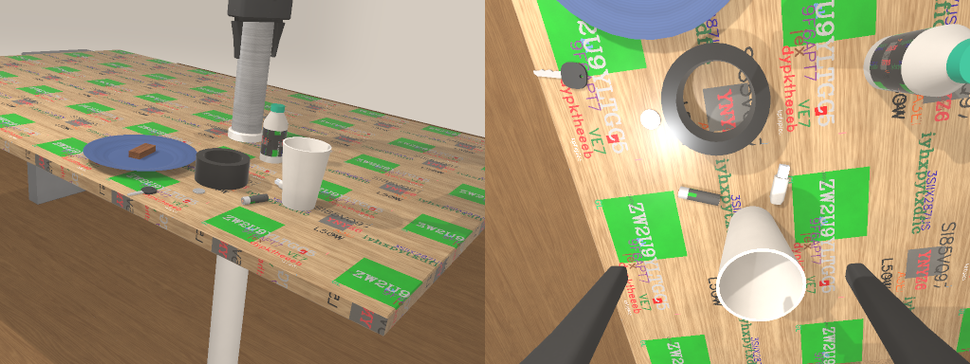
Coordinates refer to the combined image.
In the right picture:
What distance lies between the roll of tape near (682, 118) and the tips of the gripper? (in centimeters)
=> 21.4 centimeters
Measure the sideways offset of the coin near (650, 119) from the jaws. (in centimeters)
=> Left 8.9 centimeters
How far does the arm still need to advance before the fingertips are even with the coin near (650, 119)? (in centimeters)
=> 24.1 centimeters
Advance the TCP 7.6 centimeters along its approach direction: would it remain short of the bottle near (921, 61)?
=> Yes
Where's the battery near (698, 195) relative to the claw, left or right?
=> Left
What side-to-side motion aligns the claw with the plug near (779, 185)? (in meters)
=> Right 0.060 meters
